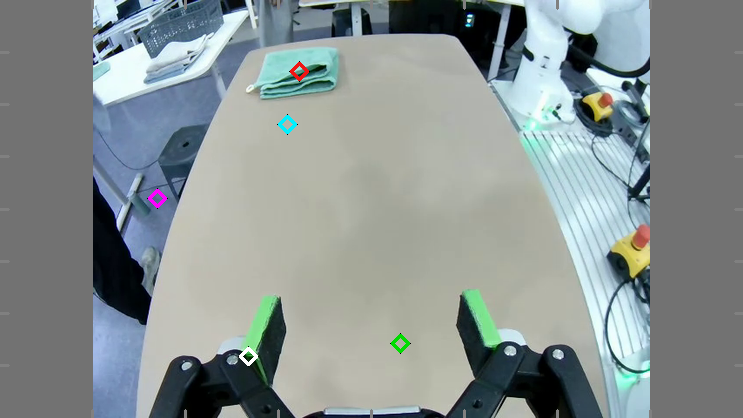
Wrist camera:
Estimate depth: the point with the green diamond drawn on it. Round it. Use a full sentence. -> In camera coordinates, the point with the green diamond drawn on it has a depth of 0.33 meters.
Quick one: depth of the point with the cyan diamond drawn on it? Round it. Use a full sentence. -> In camera coordinates, the point with the cyan diamond drawn on it has a depth of 0.56 meters.
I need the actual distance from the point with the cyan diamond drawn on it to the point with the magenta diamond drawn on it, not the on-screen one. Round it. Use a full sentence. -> The actual distance between the point with the cyan diamond drawn on it and the point with the magenta diamond drawn on it is close to 1.61 meters.
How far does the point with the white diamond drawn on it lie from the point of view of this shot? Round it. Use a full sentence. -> The depth at the point with the white diamond drawn on it is 0.09 meters.
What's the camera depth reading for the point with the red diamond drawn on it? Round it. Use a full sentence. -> Looking through the camera, the point with the red diamond drawn on it is about 0.60 meters away.
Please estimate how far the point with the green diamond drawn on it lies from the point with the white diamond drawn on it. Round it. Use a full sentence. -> The estimated distance from the point with the white diamond drawn on it to the point with the green diamond drawn on it is 0.27 meters.
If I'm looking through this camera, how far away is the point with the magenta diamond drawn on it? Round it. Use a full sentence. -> The distance between the lens and the point with the magenta diamond drawn on it is 1.66 meters.
